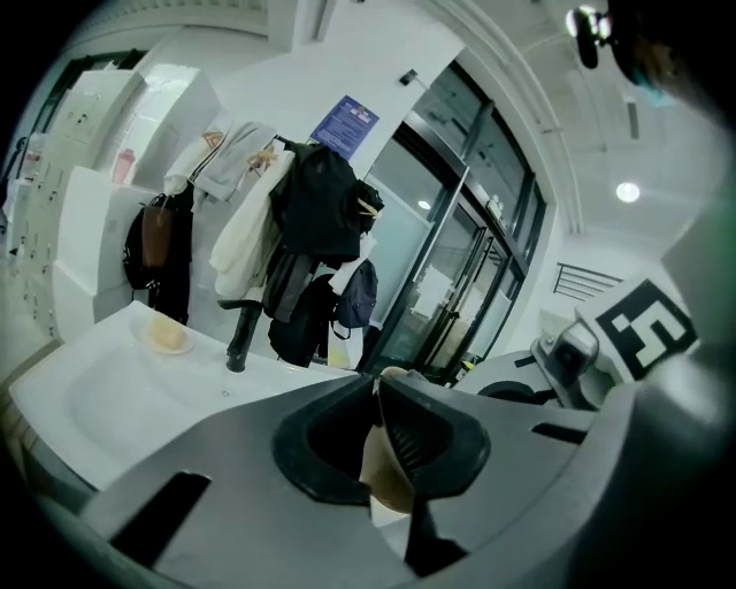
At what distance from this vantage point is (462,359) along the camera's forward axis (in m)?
2.63

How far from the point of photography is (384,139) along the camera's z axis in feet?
3.34

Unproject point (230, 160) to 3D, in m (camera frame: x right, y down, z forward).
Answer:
(-0.607, -0.560, 0.513)

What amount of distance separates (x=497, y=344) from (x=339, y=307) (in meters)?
3.41

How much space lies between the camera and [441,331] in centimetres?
217.1

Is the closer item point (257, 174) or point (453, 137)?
point (257, 174)

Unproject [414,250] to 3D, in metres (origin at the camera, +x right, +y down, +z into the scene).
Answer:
(0.446, -0.425, 1.767)

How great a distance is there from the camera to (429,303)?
1982 millimetres

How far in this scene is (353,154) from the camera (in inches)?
38.13

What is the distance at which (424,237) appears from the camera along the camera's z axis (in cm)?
177.7

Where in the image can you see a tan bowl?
[390,466]

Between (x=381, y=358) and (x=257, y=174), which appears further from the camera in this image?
(x=381, y=358)

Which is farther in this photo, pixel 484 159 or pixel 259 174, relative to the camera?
pixel 484 159

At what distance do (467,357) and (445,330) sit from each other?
1048 millimetres

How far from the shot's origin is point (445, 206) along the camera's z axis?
1.70 m

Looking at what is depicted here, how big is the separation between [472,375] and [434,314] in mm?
2091

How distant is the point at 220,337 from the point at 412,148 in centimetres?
237.2

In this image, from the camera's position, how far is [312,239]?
25.67 inches
